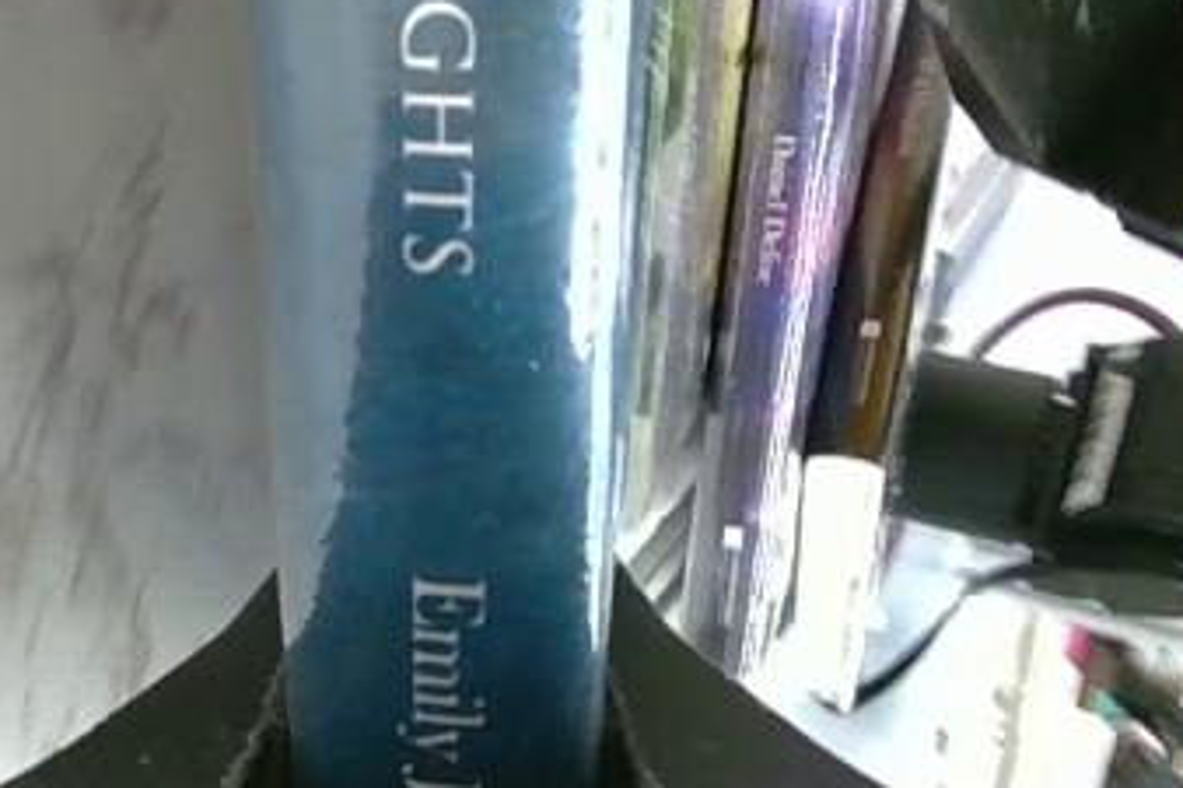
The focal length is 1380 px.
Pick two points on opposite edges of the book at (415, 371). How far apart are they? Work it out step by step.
True span ≈ 2.0 cm
Opposite edges: (271, 371), (628, 371)
Span in pixels = 628 − 271 = 357 px
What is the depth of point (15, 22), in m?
0.145
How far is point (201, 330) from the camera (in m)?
0.183
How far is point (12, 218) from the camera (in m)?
0.150
